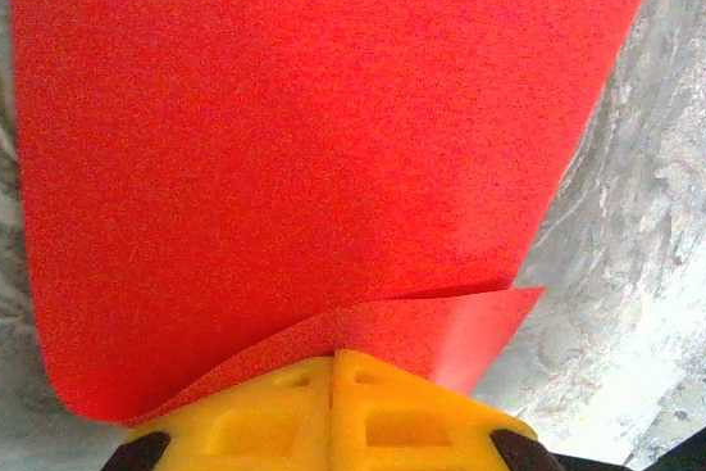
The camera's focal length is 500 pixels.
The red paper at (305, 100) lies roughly 6 centimetres from the fingertips.
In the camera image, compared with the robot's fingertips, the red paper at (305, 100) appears higher.
